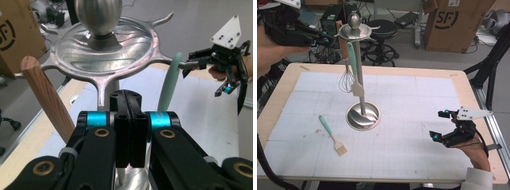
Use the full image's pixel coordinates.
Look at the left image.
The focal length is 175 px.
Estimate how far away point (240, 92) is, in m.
0.547
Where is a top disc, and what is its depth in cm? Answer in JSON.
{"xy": [105, 51], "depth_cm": 12.4}
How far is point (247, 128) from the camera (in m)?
1.158
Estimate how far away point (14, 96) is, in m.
1.546
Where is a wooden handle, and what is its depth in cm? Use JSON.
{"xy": [46, 100], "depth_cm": 13.8}
